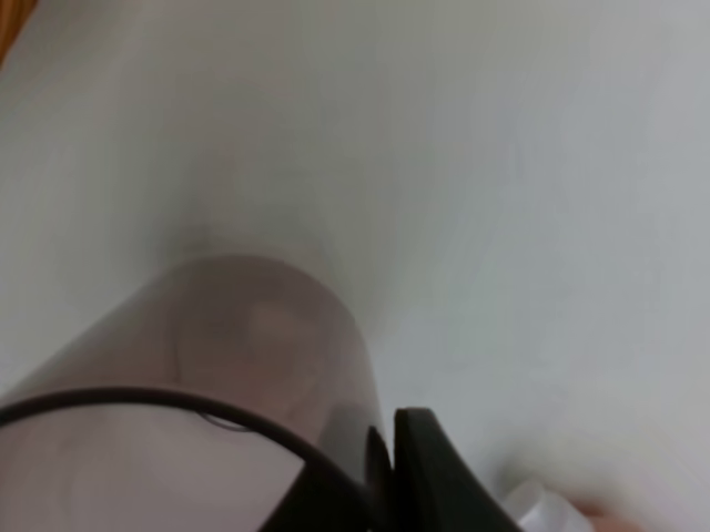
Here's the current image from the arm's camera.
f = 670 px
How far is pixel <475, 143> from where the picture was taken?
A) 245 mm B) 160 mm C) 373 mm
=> B
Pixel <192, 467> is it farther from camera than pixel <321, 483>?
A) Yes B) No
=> A
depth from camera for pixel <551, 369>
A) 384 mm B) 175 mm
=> B
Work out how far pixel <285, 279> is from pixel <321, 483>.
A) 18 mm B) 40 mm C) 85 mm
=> C
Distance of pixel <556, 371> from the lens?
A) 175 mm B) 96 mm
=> A
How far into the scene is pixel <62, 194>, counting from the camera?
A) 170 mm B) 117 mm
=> A
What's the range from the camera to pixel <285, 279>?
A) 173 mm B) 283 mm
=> A
